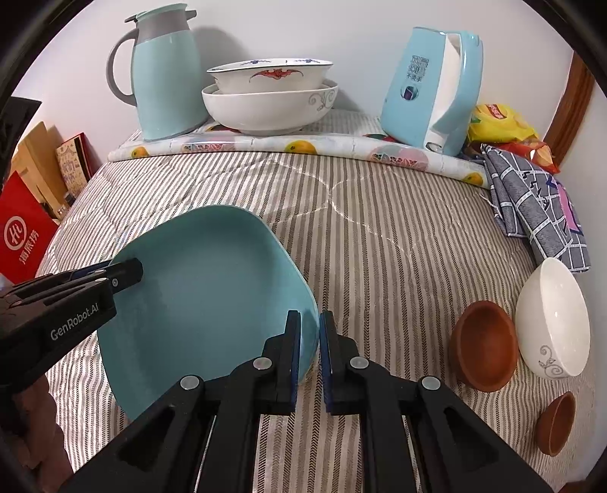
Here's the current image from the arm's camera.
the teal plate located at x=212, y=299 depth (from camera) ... 6.0 inches
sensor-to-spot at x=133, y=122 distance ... 14.6 inches
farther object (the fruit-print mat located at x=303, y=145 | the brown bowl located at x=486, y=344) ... the fruit-print mat
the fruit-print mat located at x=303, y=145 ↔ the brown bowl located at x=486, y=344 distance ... 11.2 inches
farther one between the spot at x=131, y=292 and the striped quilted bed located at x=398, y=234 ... the striped quilted bed located at x=398, y=234
